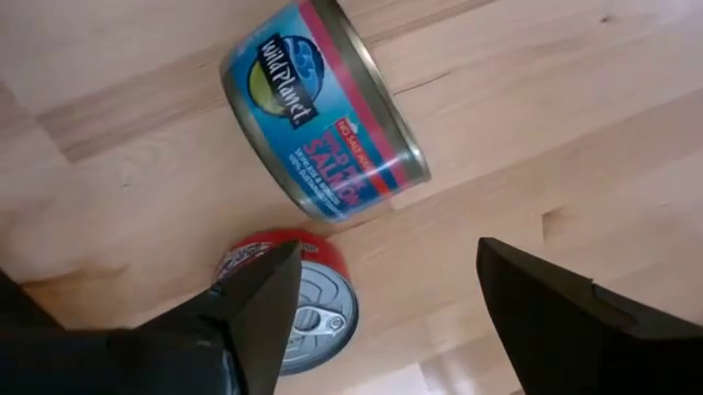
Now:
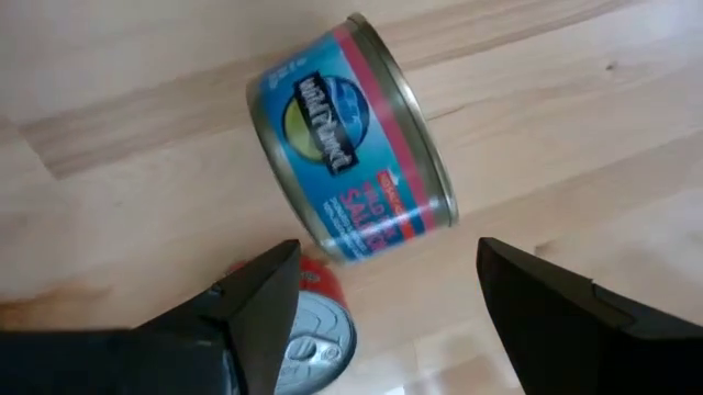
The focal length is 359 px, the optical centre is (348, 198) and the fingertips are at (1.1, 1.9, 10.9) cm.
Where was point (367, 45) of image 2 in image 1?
[321, 5]
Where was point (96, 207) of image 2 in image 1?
[107, 189]
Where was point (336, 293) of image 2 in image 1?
[336, 263]
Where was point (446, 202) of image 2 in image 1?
[411, 153]
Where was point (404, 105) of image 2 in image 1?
[357, 58]
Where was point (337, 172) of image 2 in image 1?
[299, 124]
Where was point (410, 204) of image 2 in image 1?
[372, 153]
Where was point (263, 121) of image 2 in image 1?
[232, 86]
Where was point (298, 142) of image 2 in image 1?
[262, 100]
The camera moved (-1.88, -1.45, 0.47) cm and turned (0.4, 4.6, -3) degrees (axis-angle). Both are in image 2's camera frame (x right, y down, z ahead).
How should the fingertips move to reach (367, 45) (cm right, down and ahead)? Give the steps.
Same point in image 1: (321, 5)
Lens distortion: small
With the camera's turn undone = (321, 5) rotated by (-0.4, -4.6, 3) degrees = (302, 5)
Shift in x = 302 − 367 = -65 px
Pixels from centre = 302 − 348 = -46 px
Depth = (focal length × move right − pixels from centre × move ahead) ÷ shift = (359 × (-1.88) − (-46) × 0.47) ÷ (-65) = (-674.92 − (-21.62)) ÷ (-65) = -653.3 ÷ (-65) = 10.1 cm
Right of the camera = (x − centre x) × depth ÷ focal length = (367 − 348) × 10.1 ÷ 359 = 0.5 cm
Down from the camera = (y − centre y) × depth ÷ focal length = (45 − 198) × 10.1 ÷ 359 = -4.3 cm
From the fingertips = (right, down, depth) − fingertips = (0.5, -4.3, 10.1) − (1.1, 1.9, 10.9) = (-0.6, -6.2, -0.8) cm
Between the fingers? no
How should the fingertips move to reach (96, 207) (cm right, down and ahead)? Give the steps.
Same point in image 1: (107, 189)
Lens distortion: small
With the camera's turn undone = (107, 189) rotated by (-0.4, -4.6, 3) degrees = (64, 177)
Shift in x = 64 − 96 = -32 px
Pixels from centre = 64 − 348 = -284 px
Depth = (focal length × move right − pixels from centre × move ahead) ÷ shift = (359 × (-1.88) − (-284) × 0.47) ÷ (-32) = (-674.92 − (-133.48)) ÷ (-32) = -541.44 ÷ (-32) = 16.9 cm
Right of the camera ≈ -12.0 cm
Down from the camera ≈ 0.5 cm
From the fingertips = (right, down, depth) − fingertips = (-12.0, 0.5, 16.9) − (1.1, 1.9, 10.9) = (-13.1, -1.4, 6.0) cm
Between the fingers? no
